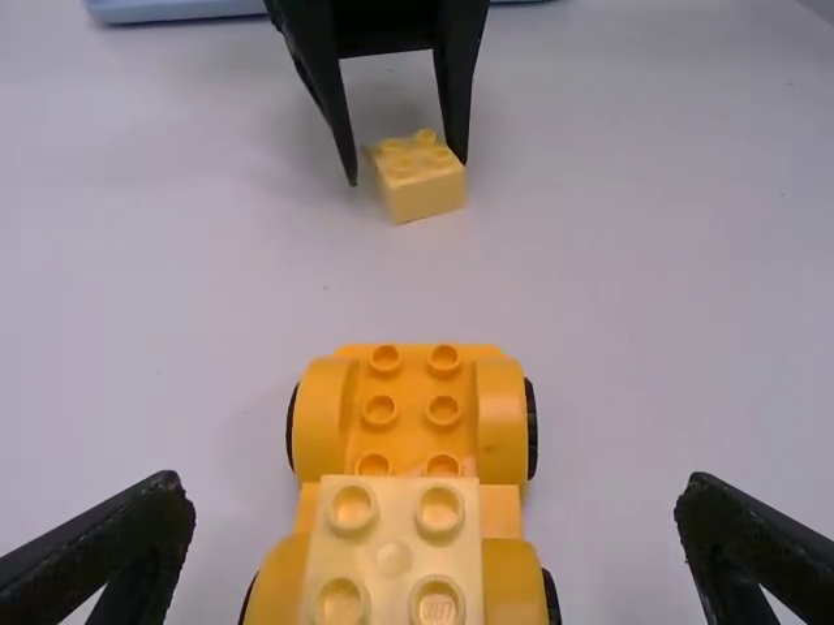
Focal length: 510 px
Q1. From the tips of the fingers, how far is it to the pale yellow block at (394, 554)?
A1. 11 millimeters

